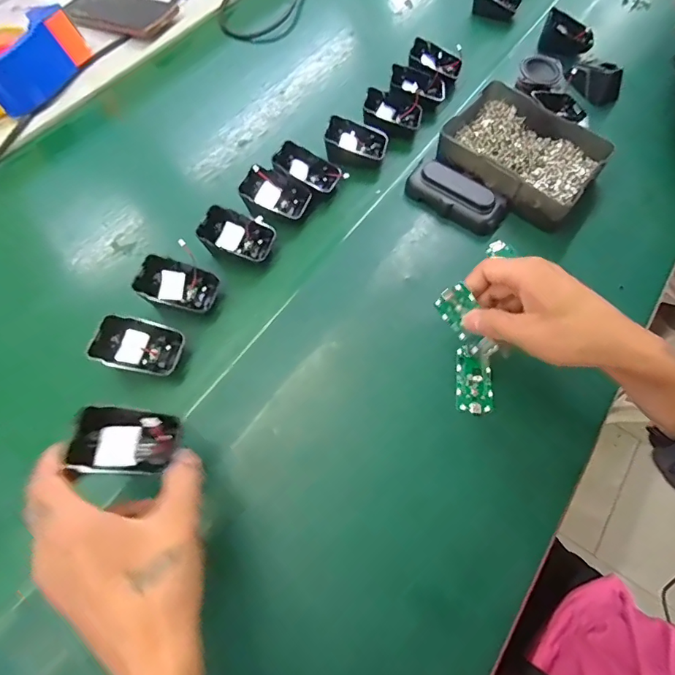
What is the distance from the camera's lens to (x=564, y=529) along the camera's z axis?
0.972 m

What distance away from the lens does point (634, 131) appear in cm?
64.0

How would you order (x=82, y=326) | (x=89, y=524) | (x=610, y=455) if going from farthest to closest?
(x=610, y=455), (x=82, y=326), (x=89, y=524)

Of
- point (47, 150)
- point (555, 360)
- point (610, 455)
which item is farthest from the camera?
point (610, 455)

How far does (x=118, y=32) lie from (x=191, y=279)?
44.4 cm

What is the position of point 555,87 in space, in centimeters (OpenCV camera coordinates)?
(26.8, -30.7, 51.4)

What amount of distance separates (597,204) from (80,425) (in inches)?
20.42

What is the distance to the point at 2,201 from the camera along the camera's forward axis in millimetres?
575

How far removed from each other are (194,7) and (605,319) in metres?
0.706

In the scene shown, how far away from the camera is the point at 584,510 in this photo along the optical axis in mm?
966

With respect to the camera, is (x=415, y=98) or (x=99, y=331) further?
(x=415, y=98)

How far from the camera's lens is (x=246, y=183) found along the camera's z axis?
1.532 feet

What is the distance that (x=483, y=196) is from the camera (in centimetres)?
45.0

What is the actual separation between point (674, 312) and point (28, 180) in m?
0.937

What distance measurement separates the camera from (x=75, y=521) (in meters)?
0.282

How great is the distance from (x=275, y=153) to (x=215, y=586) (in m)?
0.401

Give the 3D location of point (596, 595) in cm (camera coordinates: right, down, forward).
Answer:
(26.6, 26.0, 45.7)

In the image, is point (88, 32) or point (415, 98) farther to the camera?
point (88, 32)

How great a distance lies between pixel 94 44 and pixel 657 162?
32.36 inches

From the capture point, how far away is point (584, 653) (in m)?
0.412

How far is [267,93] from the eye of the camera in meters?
0.590

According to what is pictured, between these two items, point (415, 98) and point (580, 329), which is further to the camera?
point (415, 98)

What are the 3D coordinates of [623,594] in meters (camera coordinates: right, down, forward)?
(0.306, 0.270, 0.474)
